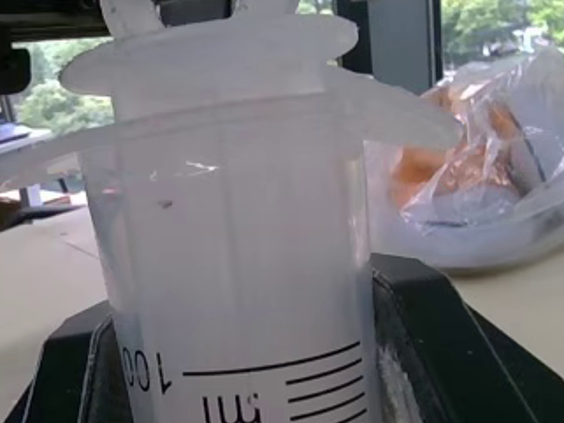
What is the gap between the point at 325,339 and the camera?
7.9cm

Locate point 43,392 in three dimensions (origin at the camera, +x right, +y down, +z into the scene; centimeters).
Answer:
(-2.6, 2.0, 7.2)

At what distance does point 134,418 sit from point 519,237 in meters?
0.358

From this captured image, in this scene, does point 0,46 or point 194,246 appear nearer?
point 194,246

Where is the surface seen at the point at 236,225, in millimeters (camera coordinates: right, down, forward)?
(-5, 2, 75)

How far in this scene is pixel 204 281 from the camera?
0.075 metres

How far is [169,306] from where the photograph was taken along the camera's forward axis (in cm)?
7.6

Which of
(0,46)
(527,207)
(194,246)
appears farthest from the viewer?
(527,207)

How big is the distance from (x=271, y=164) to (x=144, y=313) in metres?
0.022

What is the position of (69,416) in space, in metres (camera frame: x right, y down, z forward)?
(-0.022, 0.021, 0.068)

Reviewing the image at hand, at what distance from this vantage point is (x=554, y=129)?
41.0 cm

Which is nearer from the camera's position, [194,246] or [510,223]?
[194,246]

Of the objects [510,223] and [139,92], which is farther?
[510,223]

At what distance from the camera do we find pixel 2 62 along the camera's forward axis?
14.2 cm

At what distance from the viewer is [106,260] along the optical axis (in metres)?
0.082

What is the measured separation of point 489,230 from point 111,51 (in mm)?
353

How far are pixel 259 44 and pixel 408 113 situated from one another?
0.071 ft

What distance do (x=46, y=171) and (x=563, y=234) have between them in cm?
38.4

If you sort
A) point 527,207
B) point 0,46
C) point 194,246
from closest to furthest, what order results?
point 194,246 → point 0,46 → point 527,207

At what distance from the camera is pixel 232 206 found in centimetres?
7.5

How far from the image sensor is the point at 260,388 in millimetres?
76

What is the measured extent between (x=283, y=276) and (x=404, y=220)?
1.182 feet

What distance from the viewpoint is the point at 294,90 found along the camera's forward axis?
80 millimetres
